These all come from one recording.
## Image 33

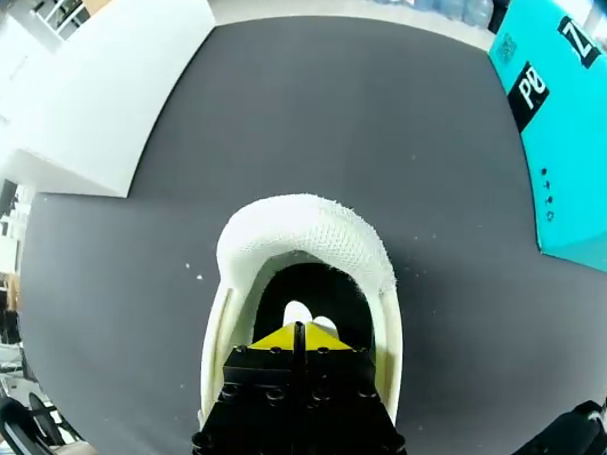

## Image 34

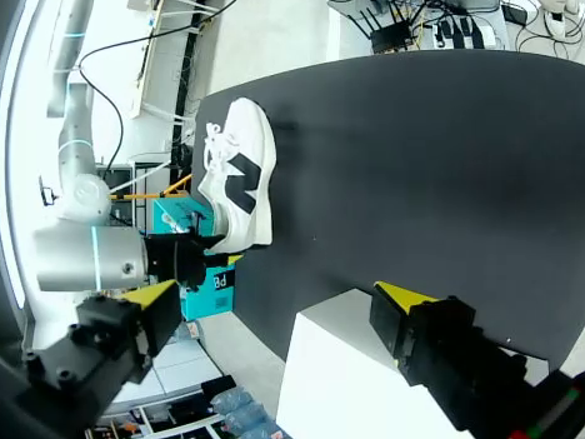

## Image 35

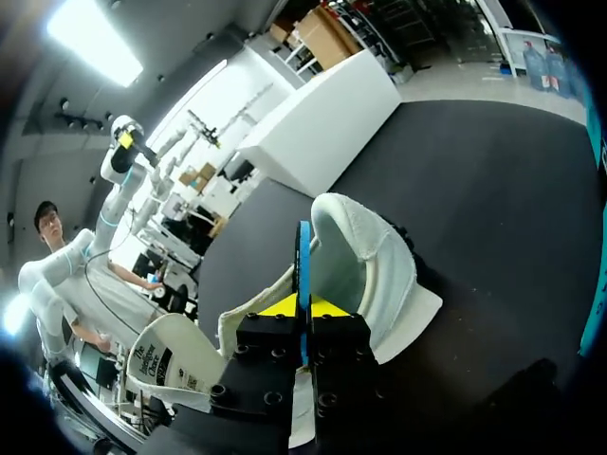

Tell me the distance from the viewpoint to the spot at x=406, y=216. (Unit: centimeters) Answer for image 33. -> 16.5
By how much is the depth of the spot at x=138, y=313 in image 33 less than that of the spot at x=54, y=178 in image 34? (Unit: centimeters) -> 200.2
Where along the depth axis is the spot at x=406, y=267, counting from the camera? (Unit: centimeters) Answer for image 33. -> 15.6
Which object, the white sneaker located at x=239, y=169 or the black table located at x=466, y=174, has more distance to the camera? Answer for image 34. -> white sneaker
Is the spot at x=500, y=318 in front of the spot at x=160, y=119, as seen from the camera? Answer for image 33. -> Yes.
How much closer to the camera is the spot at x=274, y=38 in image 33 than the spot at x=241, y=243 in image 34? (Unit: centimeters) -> 23.5
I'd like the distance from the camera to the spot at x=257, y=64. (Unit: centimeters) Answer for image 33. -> 22.3
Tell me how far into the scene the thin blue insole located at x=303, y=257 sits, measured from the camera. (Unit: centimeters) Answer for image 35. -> 11.3
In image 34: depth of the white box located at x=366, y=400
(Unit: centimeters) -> 26.8
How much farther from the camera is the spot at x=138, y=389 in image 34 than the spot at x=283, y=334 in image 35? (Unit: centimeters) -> 213.5
